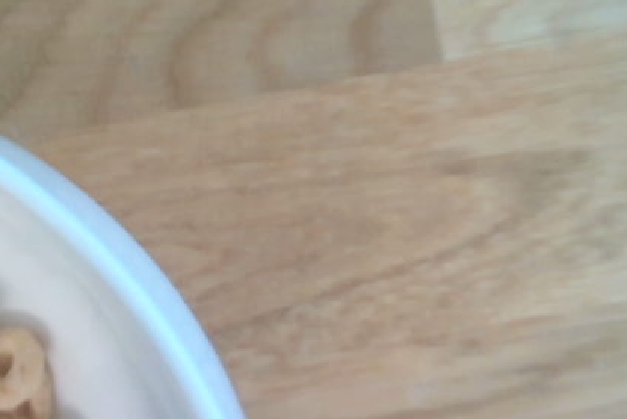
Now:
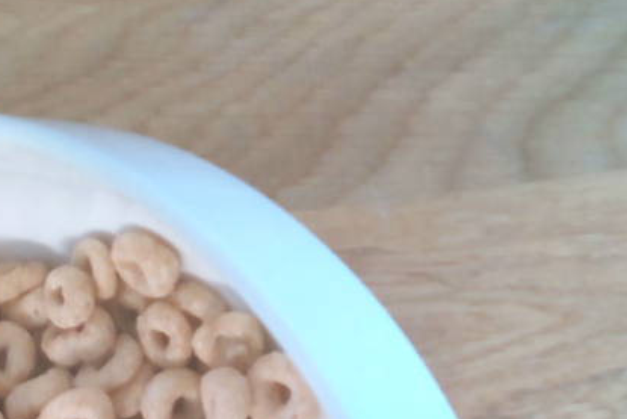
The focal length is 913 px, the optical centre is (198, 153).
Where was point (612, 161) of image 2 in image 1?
[265, 81]
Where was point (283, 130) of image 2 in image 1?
out of view
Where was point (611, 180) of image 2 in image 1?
[264, 103]
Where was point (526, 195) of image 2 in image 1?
[176, 124]
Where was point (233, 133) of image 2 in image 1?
out of view
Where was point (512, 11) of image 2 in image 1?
out of view
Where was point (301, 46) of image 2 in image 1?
out of view
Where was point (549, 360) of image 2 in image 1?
[207, 303]
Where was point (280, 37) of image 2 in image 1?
out of view
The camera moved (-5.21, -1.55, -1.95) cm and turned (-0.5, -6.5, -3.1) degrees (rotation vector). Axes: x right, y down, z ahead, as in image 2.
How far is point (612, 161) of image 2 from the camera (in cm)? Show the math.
Match in image 1: (265, 81)
Lens distortion: small
With the camera's turn undone = (265, 81) rotated by (0.5, 6.5, 3.1) degrees = (375, 78)
Parallax in x = 375 - 612 = -237 px
Pixels from centre = 375 - 198 = 177 px
Depth = (focal length * move right - pixels from centre * move ahead) / parallax = (913 * (-5.21) - 177 * (-1.95)) / (-237) = (-4756.73 - (-345.15)) / (-237) = -4411.58 / (-237) = 18.6 cm
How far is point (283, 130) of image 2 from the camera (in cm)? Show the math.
Match in image 1: out of view, so can't triangulate
Depth by eye ~ 19.6 cm
